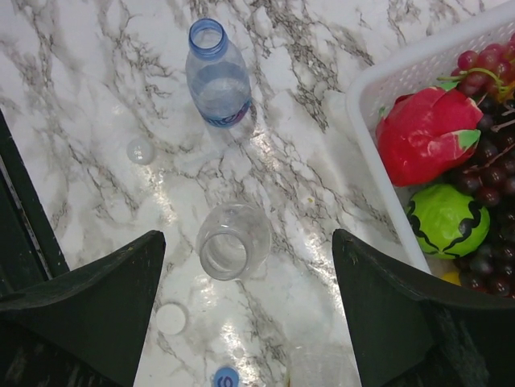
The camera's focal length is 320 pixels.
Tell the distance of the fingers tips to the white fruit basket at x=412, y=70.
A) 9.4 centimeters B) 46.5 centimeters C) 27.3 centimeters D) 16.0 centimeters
C)
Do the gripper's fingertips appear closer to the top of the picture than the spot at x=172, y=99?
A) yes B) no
B)
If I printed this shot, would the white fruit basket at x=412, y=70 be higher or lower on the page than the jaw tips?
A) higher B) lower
A)
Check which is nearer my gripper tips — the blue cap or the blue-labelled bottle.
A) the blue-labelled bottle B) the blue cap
A)
